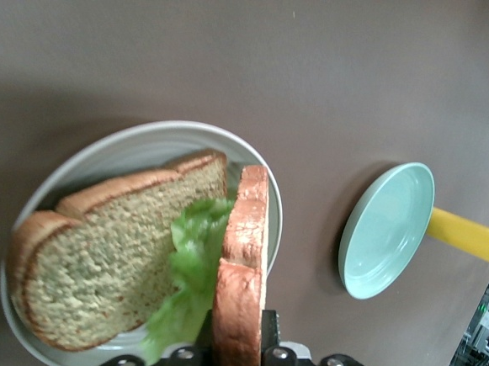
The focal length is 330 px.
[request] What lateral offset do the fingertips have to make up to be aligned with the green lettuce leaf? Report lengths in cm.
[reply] 3.2 to the left
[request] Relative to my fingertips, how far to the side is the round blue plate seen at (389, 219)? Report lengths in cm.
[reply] 18.9 to the right
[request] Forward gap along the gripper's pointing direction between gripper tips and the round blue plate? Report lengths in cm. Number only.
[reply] 29.9
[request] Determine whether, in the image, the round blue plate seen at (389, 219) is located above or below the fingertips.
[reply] above
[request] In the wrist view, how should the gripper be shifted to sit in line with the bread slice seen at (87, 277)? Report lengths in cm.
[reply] 9.1 to the left and 1.8 up
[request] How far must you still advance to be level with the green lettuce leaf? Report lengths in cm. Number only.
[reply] 5.6
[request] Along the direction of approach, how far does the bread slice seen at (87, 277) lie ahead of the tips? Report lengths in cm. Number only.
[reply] 2.6
